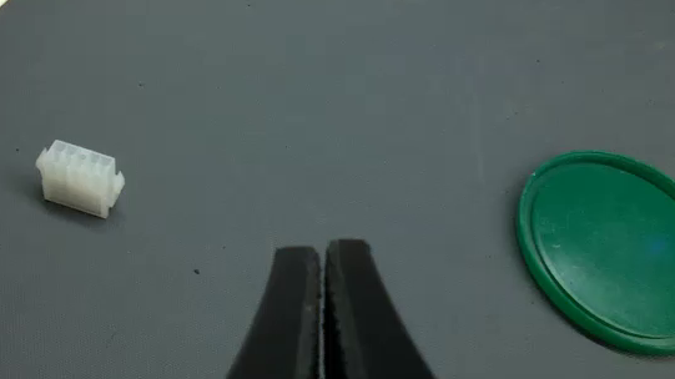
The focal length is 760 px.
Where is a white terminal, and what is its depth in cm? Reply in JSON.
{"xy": [80, 180], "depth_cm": 26.5}
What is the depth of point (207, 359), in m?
0.249
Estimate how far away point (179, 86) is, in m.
0.323
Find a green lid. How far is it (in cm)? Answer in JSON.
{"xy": [607, 247], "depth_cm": 30.0}
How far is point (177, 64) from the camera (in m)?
0.331
